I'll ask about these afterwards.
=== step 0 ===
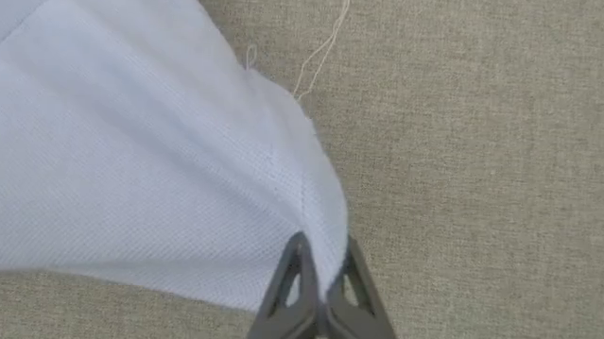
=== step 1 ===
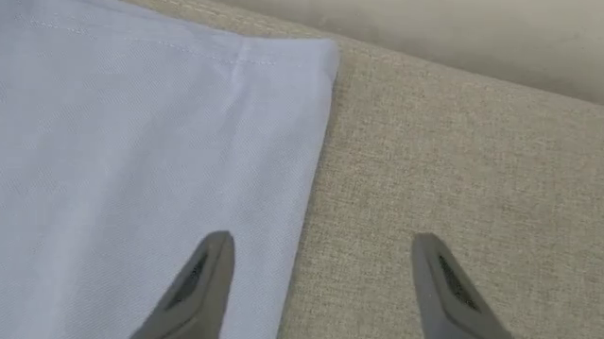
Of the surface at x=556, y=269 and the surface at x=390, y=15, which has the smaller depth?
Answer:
surface at x=556, y=269
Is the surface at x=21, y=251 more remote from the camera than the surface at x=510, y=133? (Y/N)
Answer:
N
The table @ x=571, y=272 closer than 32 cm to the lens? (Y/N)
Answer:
Y
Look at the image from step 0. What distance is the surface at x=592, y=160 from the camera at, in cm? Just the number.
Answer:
20.5
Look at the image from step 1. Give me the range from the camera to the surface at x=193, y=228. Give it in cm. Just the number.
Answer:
20.1
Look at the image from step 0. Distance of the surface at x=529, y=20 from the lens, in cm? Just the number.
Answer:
22.4
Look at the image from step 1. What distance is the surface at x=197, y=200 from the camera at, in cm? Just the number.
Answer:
20.7
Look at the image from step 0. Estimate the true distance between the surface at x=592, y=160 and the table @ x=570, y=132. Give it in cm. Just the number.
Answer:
1.6
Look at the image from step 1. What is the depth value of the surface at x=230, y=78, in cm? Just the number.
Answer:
23.6
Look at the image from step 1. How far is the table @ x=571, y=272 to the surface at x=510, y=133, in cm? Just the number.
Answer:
7.5
